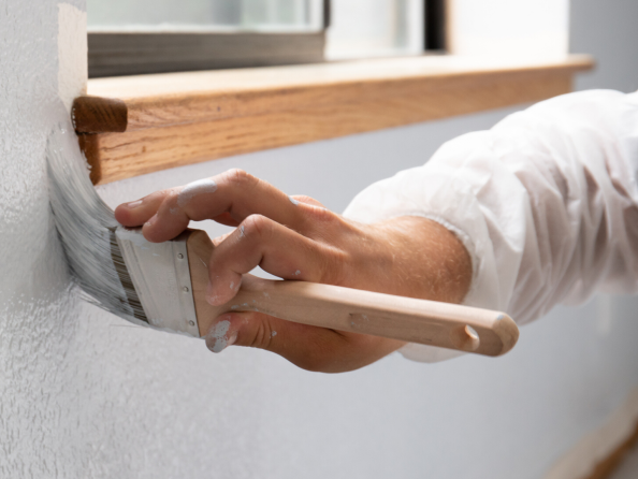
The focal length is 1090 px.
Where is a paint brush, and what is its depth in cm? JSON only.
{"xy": [186, 278], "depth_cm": 55.1}
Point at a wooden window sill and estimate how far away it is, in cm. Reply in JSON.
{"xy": [291, 106], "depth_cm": 76.2}
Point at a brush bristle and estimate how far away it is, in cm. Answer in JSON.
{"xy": [88, 231], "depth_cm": 56.2}
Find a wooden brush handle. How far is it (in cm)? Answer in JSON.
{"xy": [354, 308], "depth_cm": 50.1}
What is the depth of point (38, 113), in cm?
56.2
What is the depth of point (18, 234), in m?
0.552
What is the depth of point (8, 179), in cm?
54.3
